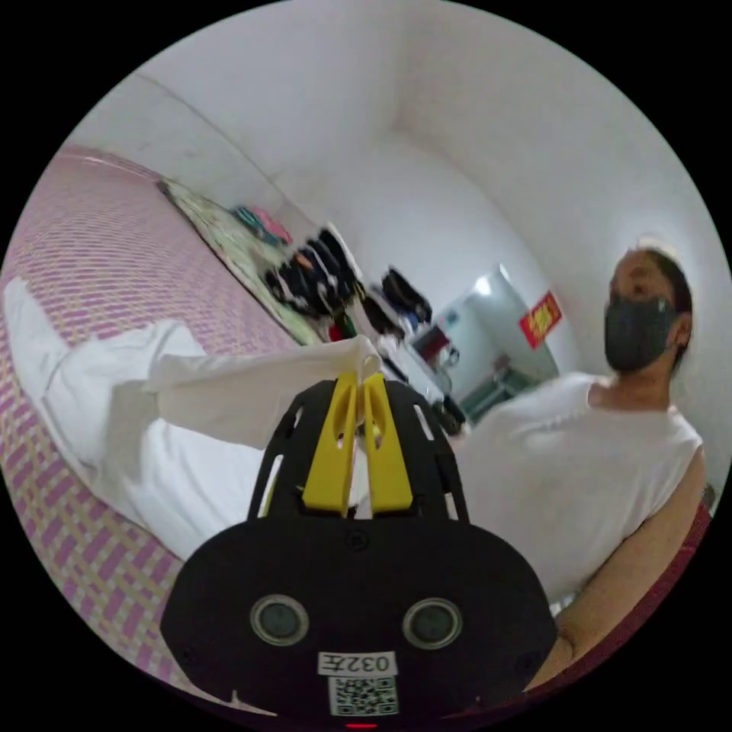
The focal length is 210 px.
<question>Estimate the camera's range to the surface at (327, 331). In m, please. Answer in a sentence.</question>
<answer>Relative to the camera, the surface at (327, 331) sits at a depth of 1.38 meters.</answer>
